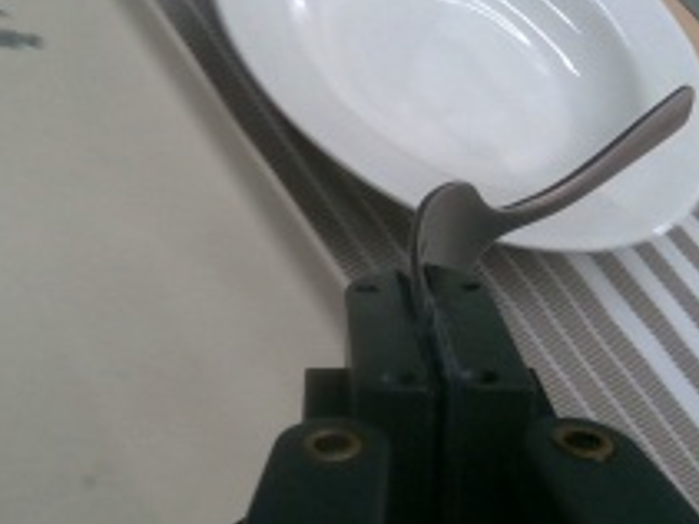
> Which lies at a shorter distance from the camera: the spot at (525, 24) or the spot at (279, 290)?
the spot at (279, 290)
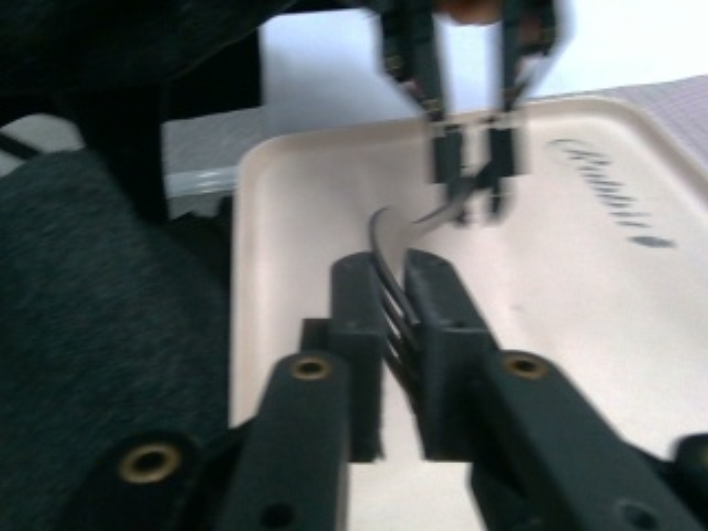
> Which lies at a shorter distance from the camera: the spot at (198, 288) or the spot at (684, 394)?
the spot at (684, 394)
